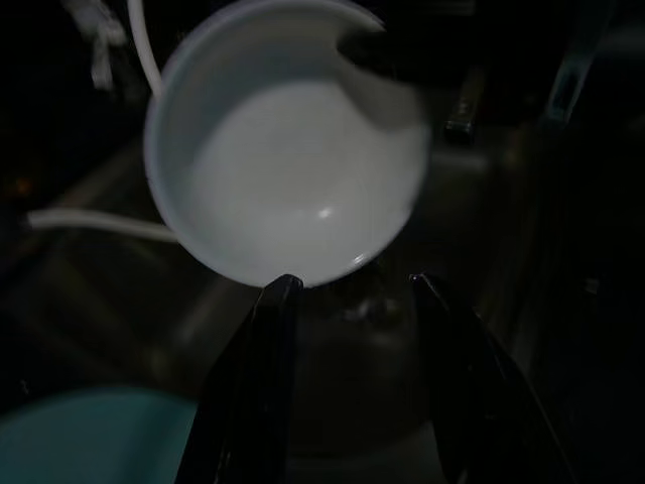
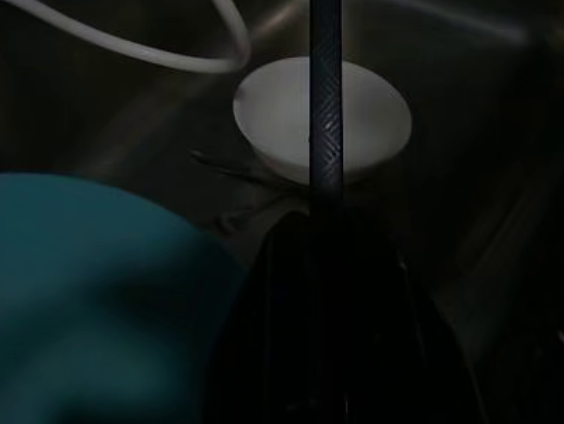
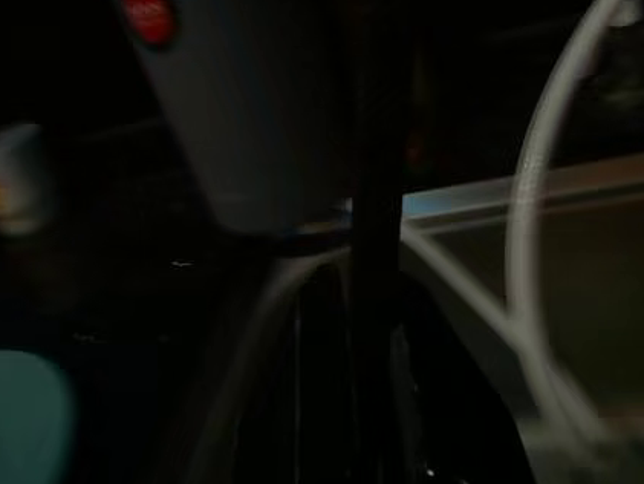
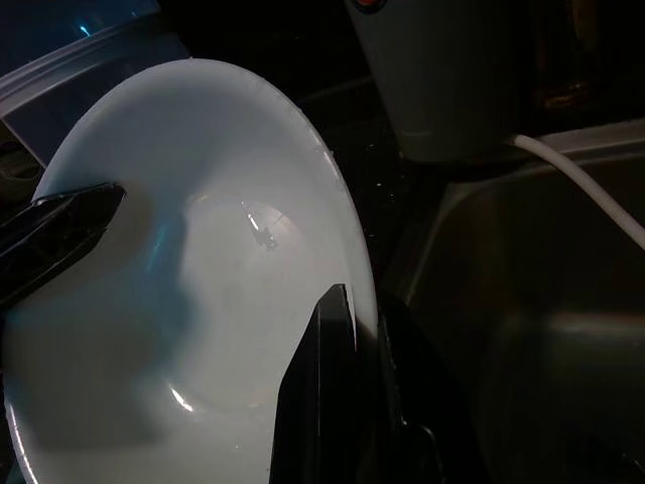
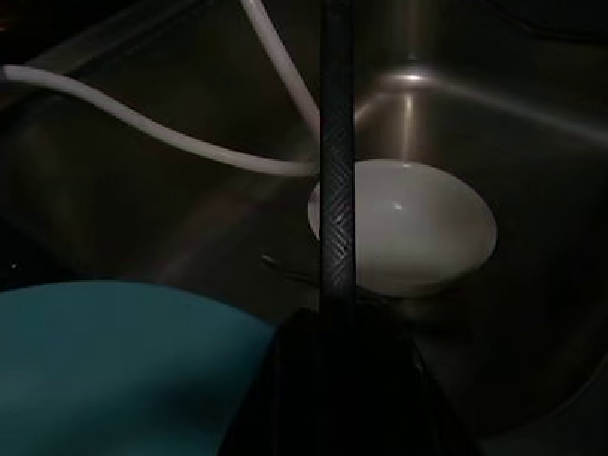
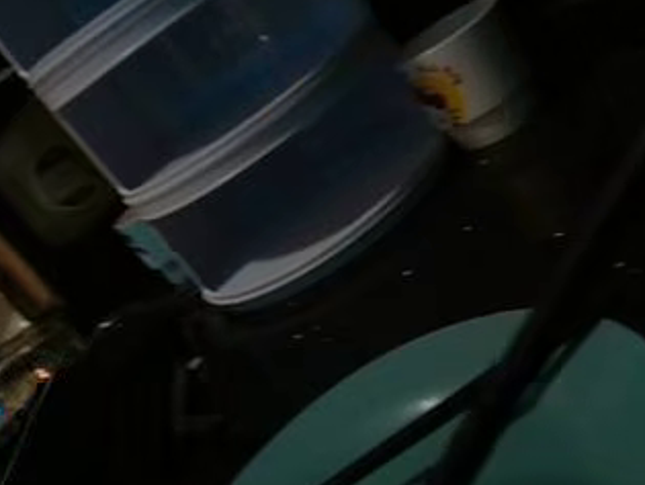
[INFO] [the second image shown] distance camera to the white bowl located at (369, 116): 0.519 metres
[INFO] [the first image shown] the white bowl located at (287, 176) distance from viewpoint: 0.239 metres
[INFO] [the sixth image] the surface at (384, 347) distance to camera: 0.430 metres
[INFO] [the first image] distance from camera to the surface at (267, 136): 0.230 metres
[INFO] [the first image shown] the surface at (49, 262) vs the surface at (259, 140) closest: the surface at (259, 140)
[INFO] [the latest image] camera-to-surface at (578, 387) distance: 0.278 metres
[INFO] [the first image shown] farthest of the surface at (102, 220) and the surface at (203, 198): the surface at (102, 220)
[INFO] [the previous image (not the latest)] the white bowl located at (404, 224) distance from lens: 0.540 metres
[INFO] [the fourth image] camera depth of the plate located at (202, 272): 0.156 metres
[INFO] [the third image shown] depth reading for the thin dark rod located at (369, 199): 0.075 metres
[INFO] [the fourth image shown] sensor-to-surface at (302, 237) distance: 0.126 metres
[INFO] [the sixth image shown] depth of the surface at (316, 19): 0.561 metres
